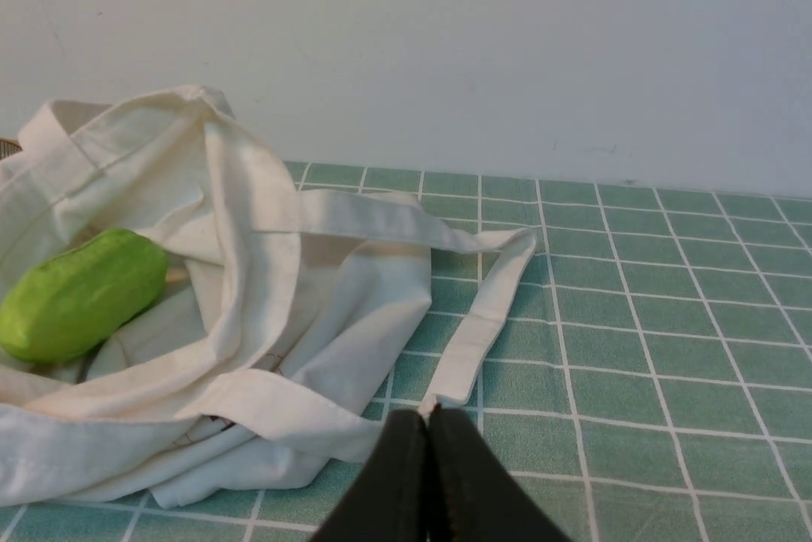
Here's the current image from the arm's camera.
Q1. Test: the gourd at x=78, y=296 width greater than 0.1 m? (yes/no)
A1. No.

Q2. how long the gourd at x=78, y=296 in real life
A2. 0.092 m.

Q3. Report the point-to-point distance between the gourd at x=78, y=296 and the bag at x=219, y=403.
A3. 0.099 m.

